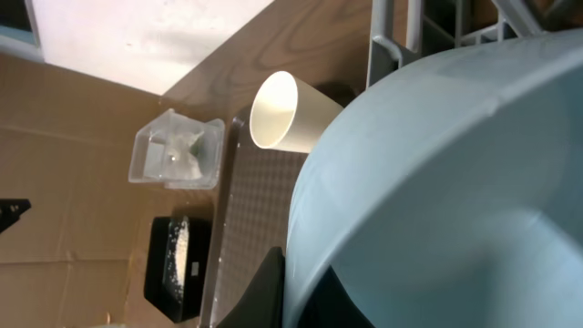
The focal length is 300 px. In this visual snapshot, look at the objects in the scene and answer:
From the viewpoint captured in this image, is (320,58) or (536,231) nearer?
(536,231)

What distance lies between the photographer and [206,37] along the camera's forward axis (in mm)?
665

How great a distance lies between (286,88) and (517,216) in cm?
21.3

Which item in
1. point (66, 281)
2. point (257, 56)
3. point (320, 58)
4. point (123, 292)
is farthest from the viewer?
point (123, 292)

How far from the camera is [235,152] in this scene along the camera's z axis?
0.521 meters

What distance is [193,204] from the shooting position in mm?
648

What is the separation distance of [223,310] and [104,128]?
82.2cm

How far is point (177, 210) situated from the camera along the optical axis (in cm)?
72.8

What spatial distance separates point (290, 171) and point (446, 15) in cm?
23.5

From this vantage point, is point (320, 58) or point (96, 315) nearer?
point (320, 58)

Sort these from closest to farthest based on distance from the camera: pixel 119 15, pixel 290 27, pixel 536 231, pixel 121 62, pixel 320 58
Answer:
pixel 536 231
pixel 320 58
pixel 290 27
pixel 119 15
pixel 121 62

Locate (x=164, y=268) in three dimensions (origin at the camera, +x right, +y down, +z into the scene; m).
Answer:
(-0.305, 0.259, 0.721)

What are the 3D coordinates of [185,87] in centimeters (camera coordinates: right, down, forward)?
(-30.0, -21.7, 85.6)

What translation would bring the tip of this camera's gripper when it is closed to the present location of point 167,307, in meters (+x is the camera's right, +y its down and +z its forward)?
(-0.253, 0.267, 0.516)

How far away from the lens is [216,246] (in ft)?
1.658

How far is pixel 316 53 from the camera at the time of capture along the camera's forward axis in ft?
1.268

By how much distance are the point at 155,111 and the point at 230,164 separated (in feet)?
2.354

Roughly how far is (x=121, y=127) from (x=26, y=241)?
437mm

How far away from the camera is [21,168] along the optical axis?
34.08 inches

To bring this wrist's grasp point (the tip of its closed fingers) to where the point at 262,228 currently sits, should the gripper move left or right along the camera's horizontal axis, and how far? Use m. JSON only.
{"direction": "left", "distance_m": 0.036}

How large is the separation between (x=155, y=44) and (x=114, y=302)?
85.4 centimetres

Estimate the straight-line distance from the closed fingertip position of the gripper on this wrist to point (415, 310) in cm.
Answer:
7.7

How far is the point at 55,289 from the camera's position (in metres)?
0.905

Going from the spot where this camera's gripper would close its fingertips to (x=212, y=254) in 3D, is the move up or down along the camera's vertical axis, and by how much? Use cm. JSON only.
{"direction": "down", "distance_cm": 12.3}

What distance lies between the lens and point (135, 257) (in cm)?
101.3

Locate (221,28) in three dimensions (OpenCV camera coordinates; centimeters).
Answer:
(-14.1, -28.2, 62.0)

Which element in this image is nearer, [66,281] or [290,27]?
[290,27]
